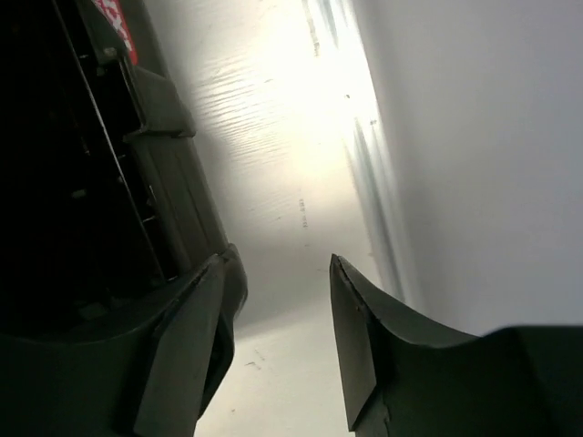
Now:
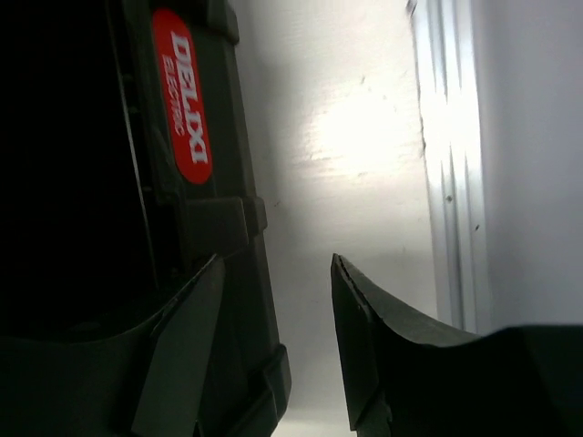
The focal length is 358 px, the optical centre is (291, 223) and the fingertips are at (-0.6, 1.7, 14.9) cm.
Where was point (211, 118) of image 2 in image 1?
[127, 12]
